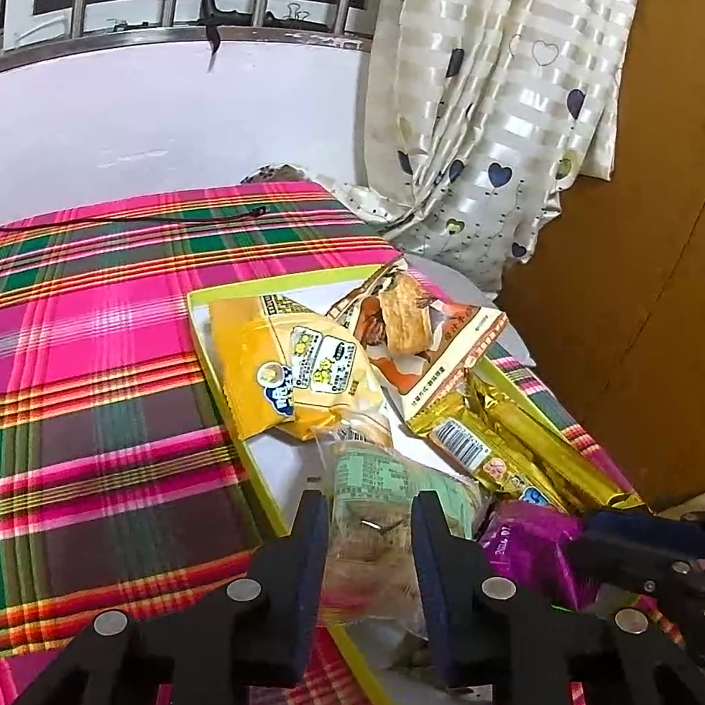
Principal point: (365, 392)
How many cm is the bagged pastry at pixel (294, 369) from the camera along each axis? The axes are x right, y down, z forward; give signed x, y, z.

(-3.2, -1.1, 19.9)

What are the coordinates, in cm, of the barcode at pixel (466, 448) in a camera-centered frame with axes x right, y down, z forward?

(5.3, 2.9, 22.5)

